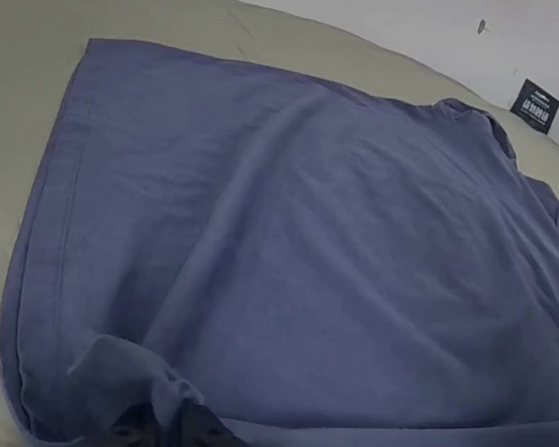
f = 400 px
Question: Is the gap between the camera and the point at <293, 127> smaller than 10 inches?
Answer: Nope.

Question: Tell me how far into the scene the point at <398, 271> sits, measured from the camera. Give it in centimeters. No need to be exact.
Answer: 27 centimeters.

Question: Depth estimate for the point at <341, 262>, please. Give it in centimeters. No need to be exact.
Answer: 25 centimeters.

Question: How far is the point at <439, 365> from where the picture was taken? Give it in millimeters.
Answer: 226 millimeters.

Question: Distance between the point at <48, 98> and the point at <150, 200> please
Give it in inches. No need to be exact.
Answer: 6 inches.

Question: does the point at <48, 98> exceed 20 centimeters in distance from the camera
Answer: Yep.

